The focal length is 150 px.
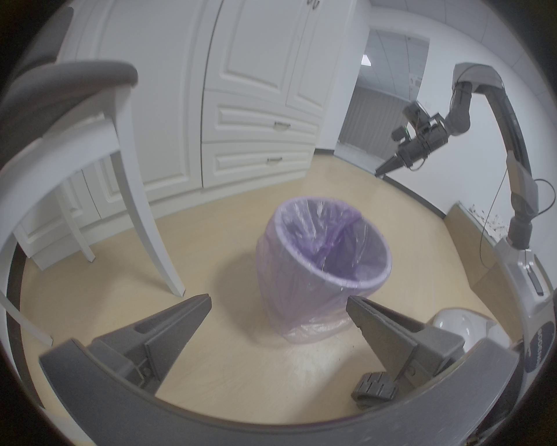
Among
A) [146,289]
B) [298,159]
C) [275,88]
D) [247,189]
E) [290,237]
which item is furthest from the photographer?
[298,159]

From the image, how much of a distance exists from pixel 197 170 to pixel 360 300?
2.022ft

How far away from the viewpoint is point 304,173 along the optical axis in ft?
3.617

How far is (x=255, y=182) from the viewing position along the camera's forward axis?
79.4cm

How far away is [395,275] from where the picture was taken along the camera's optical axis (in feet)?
1.715

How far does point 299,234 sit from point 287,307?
134mm

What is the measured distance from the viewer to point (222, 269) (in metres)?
0.412

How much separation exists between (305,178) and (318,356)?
1097 mm

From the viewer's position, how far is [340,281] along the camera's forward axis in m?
0.175

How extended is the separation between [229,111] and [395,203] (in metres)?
1.577

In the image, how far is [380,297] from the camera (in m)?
0.429

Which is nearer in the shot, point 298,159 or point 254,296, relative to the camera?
point 254,296

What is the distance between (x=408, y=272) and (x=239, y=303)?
74.1 cm

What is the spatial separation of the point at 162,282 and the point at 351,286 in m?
0.443

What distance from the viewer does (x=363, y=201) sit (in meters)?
1.049

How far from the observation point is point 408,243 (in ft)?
2.457

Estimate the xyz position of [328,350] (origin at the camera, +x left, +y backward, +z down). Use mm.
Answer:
(-123, -286, 309)

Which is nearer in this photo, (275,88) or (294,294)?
(294,294)

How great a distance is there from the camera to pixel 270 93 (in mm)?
512

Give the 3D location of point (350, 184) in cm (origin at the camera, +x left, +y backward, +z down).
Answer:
(-66.4, -128.8, -36.2)

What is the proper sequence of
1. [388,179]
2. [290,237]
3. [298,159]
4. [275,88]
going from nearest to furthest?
[290,237], [275,88], [298,159], [388,179]

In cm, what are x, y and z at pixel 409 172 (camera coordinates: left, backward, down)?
(-180.2, -159.3, -70.9)
